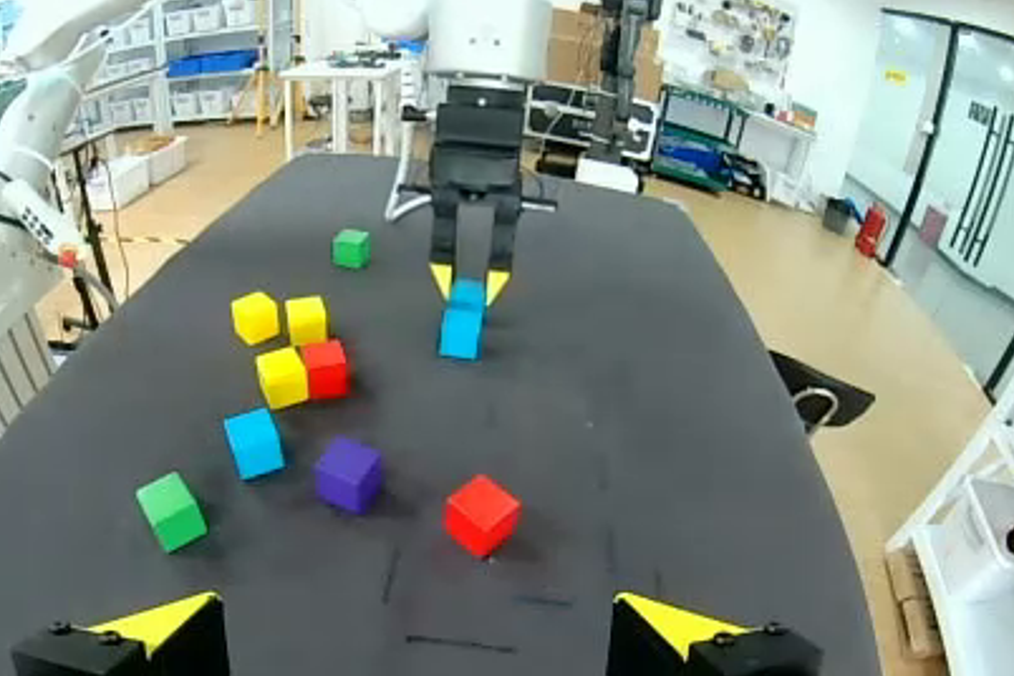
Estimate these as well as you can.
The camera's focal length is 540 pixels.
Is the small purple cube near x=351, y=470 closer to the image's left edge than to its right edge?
Yes

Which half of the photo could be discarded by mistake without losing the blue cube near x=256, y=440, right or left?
Right

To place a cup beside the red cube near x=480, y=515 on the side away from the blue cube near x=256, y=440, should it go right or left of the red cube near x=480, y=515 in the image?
Right

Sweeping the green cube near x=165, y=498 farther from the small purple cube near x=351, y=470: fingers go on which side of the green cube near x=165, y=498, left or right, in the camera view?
Right

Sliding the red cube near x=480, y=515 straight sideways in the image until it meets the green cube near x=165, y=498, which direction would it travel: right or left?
Left

